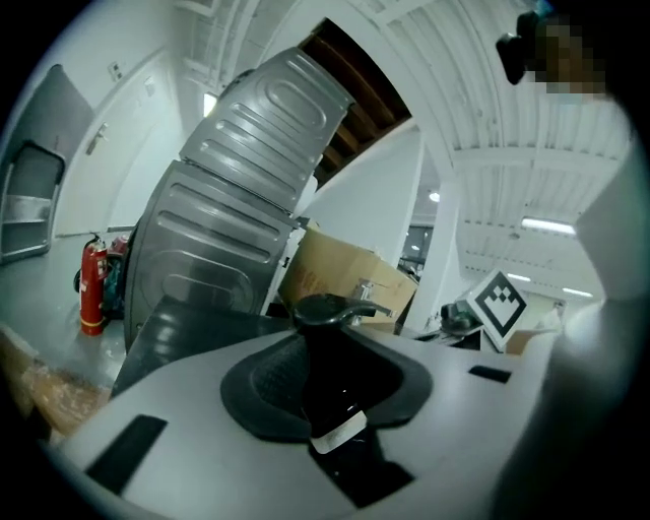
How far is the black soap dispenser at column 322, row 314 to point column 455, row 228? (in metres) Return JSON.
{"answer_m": 2.170}

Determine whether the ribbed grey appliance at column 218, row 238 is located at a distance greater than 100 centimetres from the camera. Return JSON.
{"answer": false}

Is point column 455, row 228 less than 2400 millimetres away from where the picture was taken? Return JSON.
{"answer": true}

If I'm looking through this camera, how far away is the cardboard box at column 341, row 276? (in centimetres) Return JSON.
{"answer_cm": 58.9}

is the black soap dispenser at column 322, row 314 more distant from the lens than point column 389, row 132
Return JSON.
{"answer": false}

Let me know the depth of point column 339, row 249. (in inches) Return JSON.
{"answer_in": 25.2}

